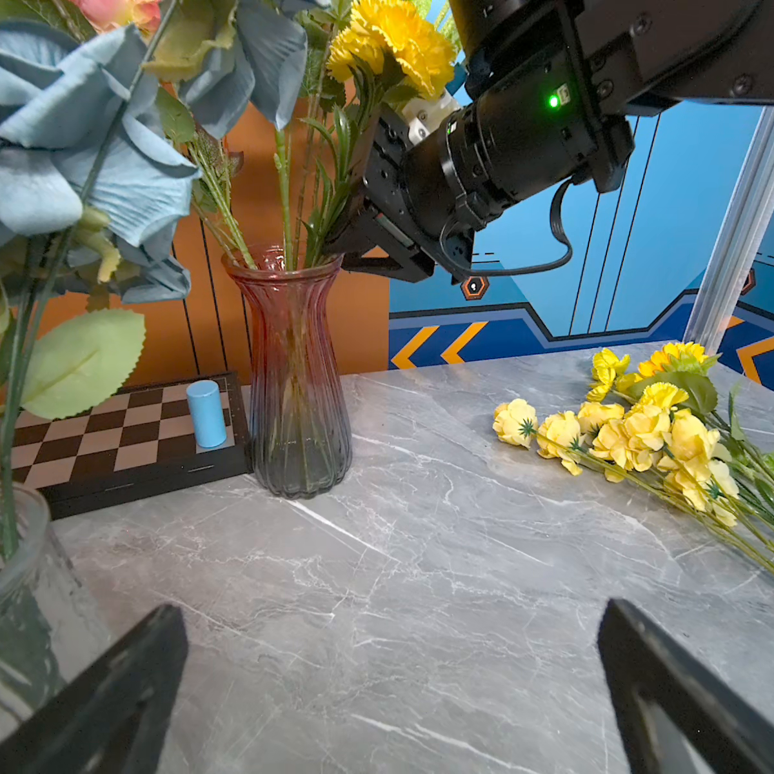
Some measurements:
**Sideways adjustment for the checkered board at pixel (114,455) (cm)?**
Left 27.4 cm.

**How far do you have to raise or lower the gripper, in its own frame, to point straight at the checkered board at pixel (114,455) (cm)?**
Down 16.4 cm.

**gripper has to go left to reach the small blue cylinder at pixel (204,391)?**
Yes.

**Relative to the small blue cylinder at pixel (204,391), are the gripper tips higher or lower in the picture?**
Lower.

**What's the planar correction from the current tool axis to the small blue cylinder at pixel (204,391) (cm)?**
Left 18.4 cm; down 10.9 cm.

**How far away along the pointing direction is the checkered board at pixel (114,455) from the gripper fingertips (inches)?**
About 11.1 in.

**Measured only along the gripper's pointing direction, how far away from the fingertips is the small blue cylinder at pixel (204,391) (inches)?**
About 12.0 in.

